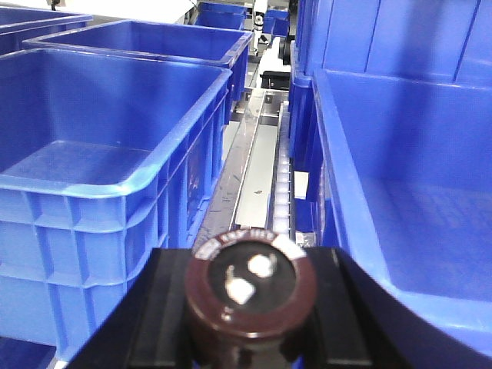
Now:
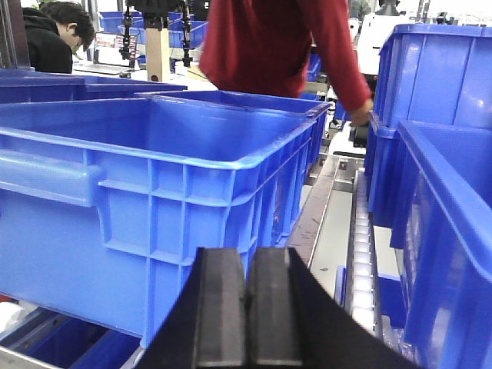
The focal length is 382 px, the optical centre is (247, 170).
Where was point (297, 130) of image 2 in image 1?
[208, 96]
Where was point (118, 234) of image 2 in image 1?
[7, 259]
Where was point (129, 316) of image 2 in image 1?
[39, 330]
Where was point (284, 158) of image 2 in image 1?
[193, 137]
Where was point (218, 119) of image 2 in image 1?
[126, 71]
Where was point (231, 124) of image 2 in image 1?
[141, 77]
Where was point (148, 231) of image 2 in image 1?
[39, 258]
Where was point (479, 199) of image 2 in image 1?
[365, 210]
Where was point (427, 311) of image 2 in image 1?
hidden
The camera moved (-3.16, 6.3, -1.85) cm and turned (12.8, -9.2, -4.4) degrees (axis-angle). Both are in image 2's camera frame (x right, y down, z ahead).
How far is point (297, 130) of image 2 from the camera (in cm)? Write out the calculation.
In image 1: (208, 96)
Lens distortion: small
Corrected for the turn = (208, 96) rotated by (-12.8, 9.2, 4.4) degrees = (272, 182)
Shift in y = 182 − 130 = 52 px
Pixels from centre = 182 − 170 = 12 px
Depth = (focal length × move down − pixels from centre × move ahead) / shift = (382 × 6.3 − 12 × (-1.85)) / 52 = (2406.6 − (-22.2)) / 52 = 2428.8 / 52 = 46.7 cm
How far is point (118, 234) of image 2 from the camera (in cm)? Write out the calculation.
In image 1: (7, 259)
Lens distortion: small
Corrected for the turn = (7, 259) rotated by (-12.8, 9.2, 4.4) degrees = (63, 326)
Shift in y = 326 − 234 = 92 px
Pixels from centre = 326 − 170 = 156 px
Depth = (focal length × move down − pixels from centre × move ahead) / shift = (382 × 6.3 − 156 × (-1.85)) / 92 = (2406.6 − (-288.6)) / 92 = 2695.2 / 92 = 29.3 cm
